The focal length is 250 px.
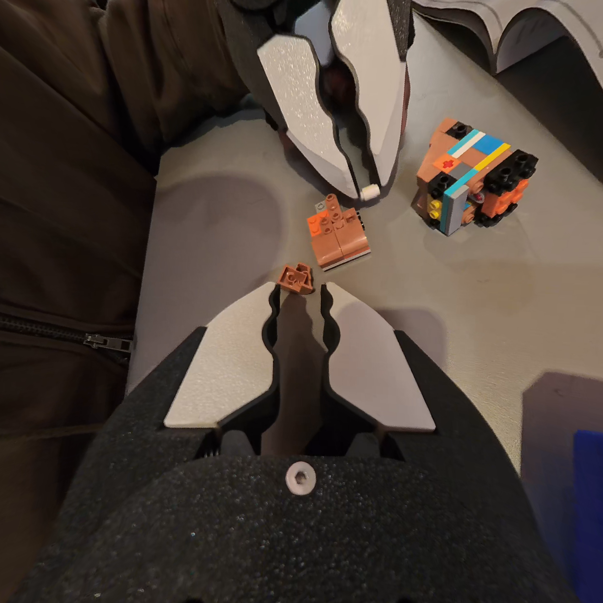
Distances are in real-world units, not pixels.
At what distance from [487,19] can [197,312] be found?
10.54 inches

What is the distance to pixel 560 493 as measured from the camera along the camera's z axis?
97mm

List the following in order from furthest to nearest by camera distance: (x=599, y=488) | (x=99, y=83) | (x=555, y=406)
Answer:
1. (x=99, y=83)
2. (x=555, y=406)
3. (x=599, y=488)

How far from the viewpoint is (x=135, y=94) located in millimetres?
256

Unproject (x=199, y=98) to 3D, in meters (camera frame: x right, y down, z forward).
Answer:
(-0.104, -0.208, 0.259)

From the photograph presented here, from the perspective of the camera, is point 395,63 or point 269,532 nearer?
point 269,532

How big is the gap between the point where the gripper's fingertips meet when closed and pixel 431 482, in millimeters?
107

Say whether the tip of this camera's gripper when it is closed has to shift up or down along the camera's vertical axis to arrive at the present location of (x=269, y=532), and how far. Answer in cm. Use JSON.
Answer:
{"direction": "down", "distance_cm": 4.8}

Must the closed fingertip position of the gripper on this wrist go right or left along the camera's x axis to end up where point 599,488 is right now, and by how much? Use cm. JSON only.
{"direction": "right", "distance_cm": 8.2}

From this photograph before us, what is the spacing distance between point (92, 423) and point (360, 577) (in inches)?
8.97

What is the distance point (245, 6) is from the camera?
127 millimetres

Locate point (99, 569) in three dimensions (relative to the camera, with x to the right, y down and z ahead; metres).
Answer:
(-0.031, 0.041, 0.039)

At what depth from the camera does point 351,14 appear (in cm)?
12.2

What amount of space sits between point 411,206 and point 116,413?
17.3 centimetres

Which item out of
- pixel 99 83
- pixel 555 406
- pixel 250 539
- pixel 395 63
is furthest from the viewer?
pixel 99 83

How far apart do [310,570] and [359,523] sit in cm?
1.0

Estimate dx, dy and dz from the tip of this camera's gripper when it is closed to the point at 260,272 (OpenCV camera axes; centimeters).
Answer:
(-3.1, -1.4, 4.8)

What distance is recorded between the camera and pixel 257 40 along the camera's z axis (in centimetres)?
13.4

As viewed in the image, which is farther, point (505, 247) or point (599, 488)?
point (505, 247)

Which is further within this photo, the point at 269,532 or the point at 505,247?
the point at 505,247

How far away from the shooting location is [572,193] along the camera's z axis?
0.125 metres

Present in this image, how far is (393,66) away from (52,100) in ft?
0.879

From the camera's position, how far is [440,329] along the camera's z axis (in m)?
0.131

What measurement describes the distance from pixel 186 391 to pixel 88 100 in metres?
0.319

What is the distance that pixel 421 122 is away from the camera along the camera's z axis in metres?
0.174

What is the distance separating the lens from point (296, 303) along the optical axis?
0.171 metres

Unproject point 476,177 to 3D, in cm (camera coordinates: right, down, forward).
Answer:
(7.8, -5.6, 11.3)
